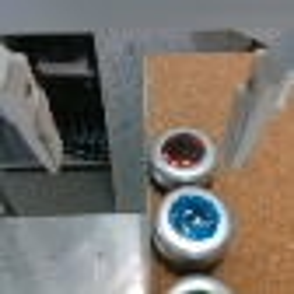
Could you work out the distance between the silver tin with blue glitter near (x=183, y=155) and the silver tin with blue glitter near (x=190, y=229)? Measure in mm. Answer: About 78 millimetres
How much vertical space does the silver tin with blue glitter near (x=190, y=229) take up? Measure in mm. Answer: About 43 millimetres
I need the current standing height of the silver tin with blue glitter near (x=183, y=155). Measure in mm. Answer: About 41 millimetres
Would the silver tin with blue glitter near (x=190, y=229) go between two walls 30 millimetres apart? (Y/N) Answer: N
